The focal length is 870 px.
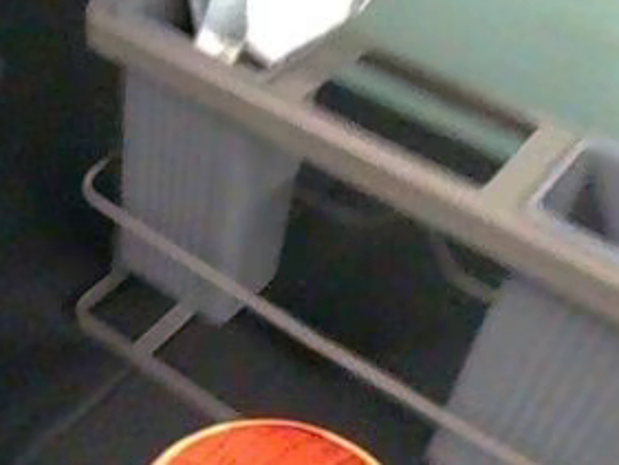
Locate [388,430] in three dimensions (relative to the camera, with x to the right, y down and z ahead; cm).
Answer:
(3.3, 8.5, 38.4)

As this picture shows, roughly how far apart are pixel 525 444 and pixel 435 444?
0.037 m

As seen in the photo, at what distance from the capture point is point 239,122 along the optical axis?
0.286 meters

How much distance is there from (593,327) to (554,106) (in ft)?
2.069

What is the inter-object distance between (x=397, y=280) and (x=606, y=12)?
43.4cm

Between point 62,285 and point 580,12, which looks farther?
point 580,12

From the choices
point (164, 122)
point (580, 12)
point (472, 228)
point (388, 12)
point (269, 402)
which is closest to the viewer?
point (472, 228)

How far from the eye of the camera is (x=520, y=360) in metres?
0.274

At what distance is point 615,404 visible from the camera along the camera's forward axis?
26.1 cm

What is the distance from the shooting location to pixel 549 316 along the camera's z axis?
10.20 inches

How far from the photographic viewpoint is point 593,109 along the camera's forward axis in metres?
0.827

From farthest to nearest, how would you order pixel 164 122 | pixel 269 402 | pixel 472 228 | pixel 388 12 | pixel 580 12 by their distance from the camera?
1. pixel 388 12
2. pixel 580 12
3. pixel 269 402
4. pixel 164 122
5. pixel 472 228

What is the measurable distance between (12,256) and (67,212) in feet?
0.138

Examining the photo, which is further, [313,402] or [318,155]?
[313,402]

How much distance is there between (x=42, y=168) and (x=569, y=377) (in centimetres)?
30.8

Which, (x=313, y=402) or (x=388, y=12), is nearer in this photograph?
(x=313, y=402)

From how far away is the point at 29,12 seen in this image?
1.895 feet

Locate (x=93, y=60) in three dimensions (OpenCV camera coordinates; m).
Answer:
(-0.140, -0.112, 0.549)

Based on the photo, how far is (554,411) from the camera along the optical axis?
276 millimetres

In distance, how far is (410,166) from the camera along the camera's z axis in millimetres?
253

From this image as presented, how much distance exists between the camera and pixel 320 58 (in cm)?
28.6

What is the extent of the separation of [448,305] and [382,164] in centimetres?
21.4

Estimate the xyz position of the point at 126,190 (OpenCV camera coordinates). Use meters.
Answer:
(-0.072, -0.017, 0.337)
